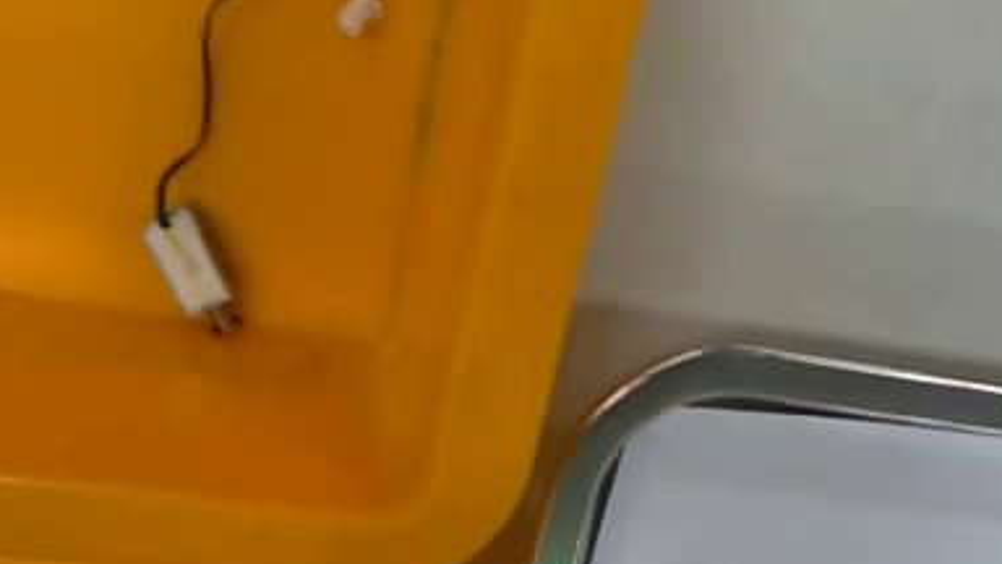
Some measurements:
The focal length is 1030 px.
> What width must the gripper clear to close on the small white plug at (x=186, y=259), in inches?
0.4 inches.
> Checking: how far is the small white plug at (x=186, y=259) from my camera right now?
A) 13.2 inches
B) 21.2 inches
C) 8.3 inches
C
